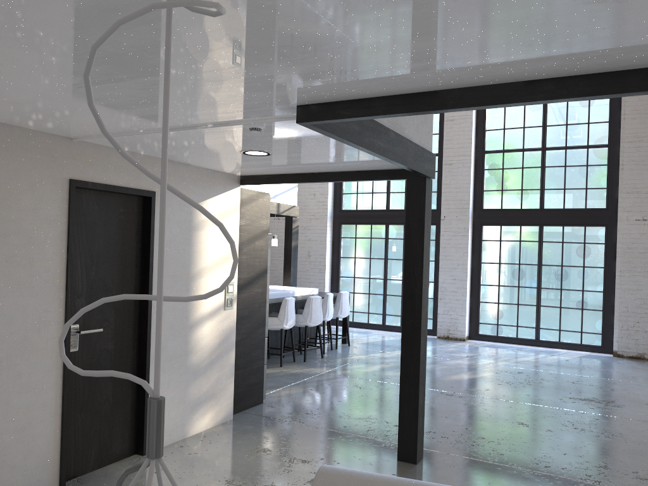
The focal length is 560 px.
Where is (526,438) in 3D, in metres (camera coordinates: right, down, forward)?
(1.79, 1.66, 4.98)

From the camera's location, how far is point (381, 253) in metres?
11.7

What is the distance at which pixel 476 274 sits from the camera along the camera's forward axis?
35.3ft

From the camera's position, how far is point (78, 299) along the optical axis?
12.5 ft

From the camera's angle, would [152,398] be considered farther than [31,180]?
No

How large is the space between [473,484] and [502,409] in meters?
2.13

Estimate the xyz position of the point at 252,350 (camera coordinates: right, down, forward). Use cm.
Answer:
(-72, 99, 564)

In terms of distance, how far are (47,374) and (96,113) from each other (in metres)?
3.65

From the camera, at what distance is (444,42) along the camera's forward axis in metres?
1.79

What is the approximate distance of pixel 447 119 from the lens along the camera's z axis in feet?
35.4

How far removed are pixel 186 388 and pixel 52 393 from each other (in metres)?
1.28

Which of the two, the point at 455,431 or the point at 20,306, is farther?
the point at 455,431

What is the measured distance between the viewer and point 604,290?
9.71 metres

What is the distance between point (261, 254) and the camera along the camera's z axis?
5.74 meters

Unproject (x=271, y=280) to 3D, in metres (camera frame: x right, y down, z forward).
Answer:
(-1.18, 0.65, 12.64)

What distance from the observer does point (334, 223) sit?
40.0 feet

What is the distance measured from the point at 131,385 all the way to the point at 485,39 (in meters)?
3.58

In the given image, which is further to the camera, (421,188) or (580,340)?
(580,340)

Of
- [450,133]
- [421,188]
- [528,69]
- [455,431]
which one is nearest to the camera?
[528,69]

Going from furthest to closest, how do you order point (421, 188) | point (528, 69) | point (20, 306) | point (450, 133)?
point (450, 133), point (421, 188), point (20, 306), point (528, 69)

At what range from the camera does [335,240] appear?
12.2 metres

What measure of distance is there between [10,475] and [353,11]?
10.9 ft

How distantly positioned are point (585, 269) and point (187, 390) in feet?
25.6
